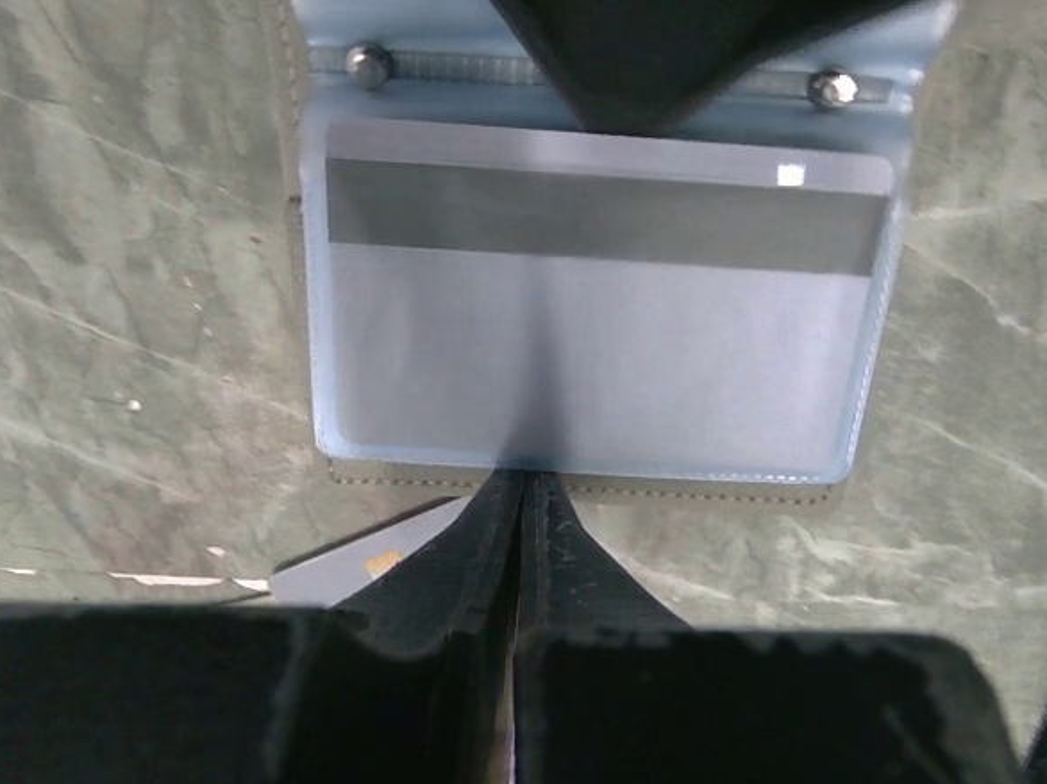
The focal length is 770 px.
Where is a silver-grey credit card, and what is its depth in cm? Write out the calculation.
Location: (599, 316)
Endpoints: (314, 284), (877, 325)
Span in the image = √((877 - 314)² + (325 - 284)²) = 564 px
Real span ≈ 9.4 cm
Depth = focal length × real span / span in the image = 770 × 9.4 / 564 = 12.8 cm
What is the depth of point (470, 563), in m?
0.092
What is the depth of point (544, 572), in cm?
9.0
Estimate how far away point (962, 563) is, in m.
0.166
